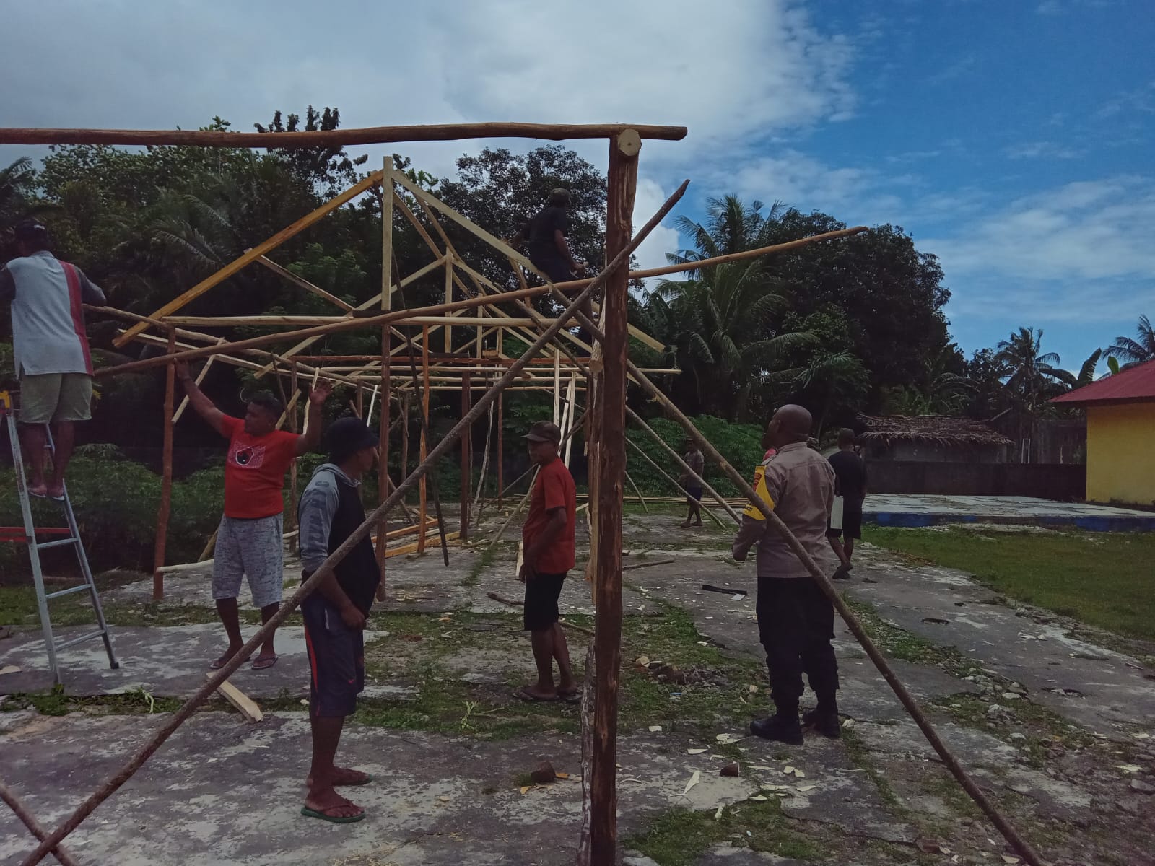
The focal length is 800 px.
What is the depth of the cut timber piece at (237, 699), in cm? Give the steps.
Opposite edges: (220, 683), (261, 721)
Physical size ≈ 29.3 cm
Size in the image = sqrt((261 - 220)^2 + (721 - 683)^2) = 56 px
Depth = focal length * physical size / size in the image = 800 * 29.3 / 56 = 418.6 cm
